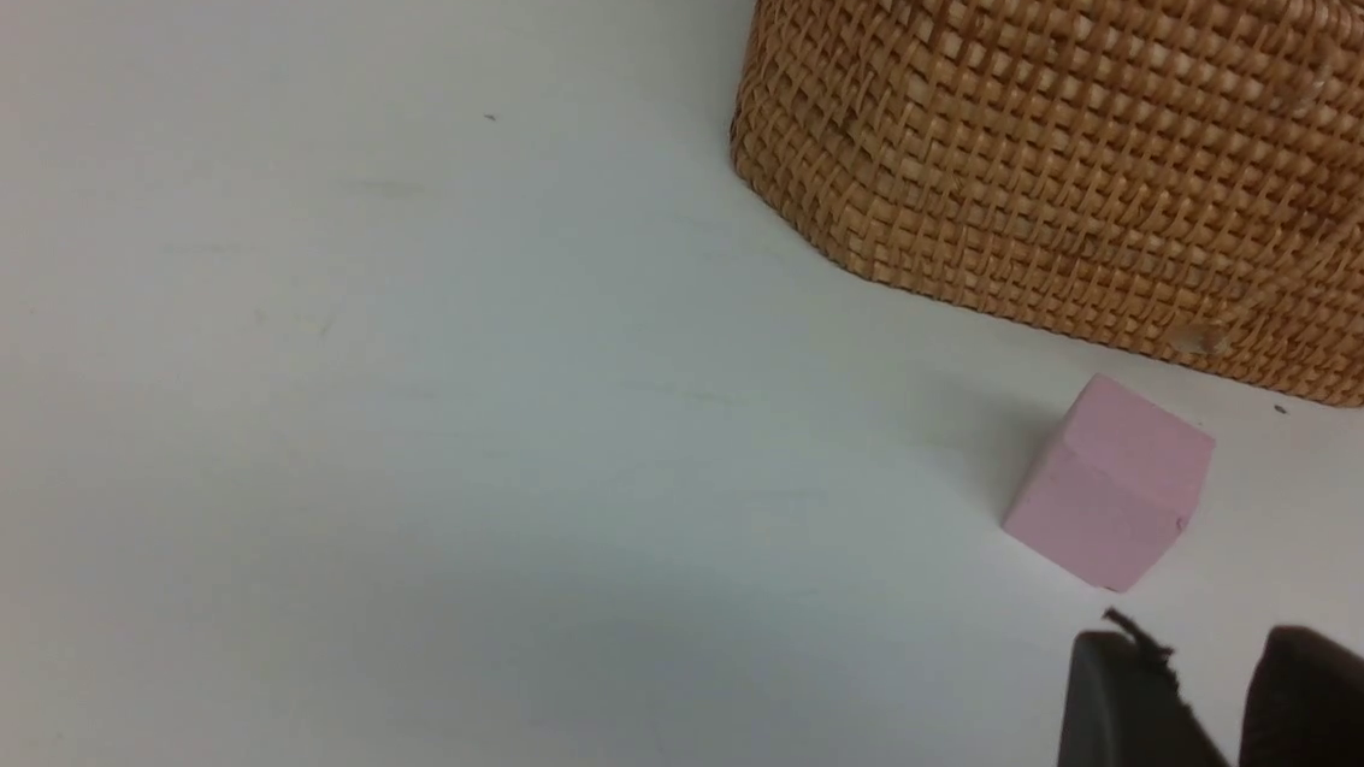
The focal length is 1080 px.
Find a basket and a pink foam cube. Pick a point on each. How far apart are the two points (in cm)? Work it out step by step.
Basket: at (1143, 169), depth ≈ 30.0 cm
Pink foam cube: at (1115, 482), depth ≈ 25.0 cm
Offset in the image plane ≈ 8.7 cm
Depth offset = 30.0 - 25.0 = 5.0 cm
Total distance = √(offset in the image plane² + depth offset²) = √(8.7² + 5.0²) = 10.0 cm
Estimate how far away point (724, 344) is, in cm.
29.2
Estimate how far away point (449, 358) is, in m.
0.258
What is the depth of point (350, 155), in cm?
29.5
